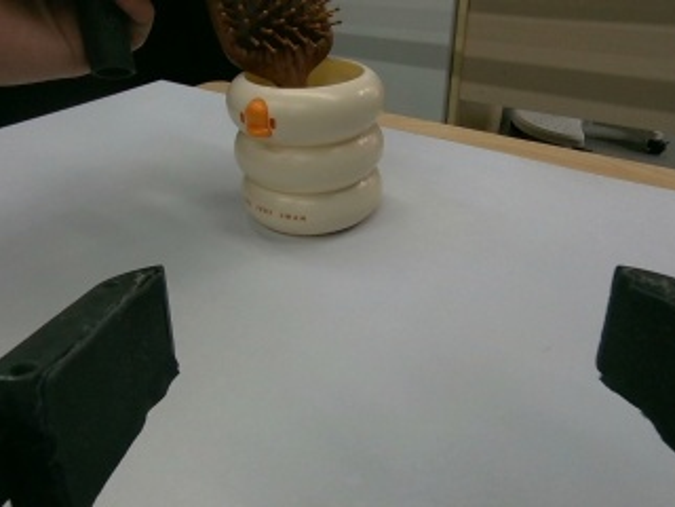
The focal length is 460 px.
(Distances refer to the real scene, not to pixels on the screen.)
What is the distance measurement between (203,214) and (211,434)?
0.191 metres

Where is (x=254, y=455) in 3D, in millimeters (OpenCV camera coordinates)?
(-34, 83, 188)

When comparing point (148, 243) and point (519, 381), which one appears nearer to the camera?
point (519, 381)

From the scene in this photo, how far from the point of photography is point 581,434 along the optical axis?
19.0 centimetres

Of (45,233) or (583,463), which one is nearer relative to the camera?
(583,463)

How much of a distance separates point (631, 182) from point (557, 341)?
21.5 cm

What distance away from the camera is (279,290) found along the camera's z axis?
0.273m

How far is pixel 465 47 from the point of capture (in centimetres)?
140.0

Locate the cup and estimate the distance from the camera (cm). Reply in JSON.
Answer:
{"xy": [313, 159], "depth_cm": 28.2}

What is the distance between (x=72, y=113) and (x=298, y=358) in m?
0.494

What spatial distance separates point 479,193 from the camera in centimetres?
36.3

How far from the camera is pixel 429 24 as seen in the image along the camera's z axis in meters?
1.388

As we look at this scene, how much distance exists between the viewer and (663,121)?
3.927 ft

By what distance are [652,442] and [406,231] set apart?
0.602 ft

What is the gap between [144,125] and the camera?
1.680 ft

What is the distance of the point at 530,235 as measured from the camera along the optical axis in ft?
1.019

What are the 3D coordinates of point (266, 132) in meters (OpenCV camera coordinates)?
(-0.041, -0.071, 0.268)
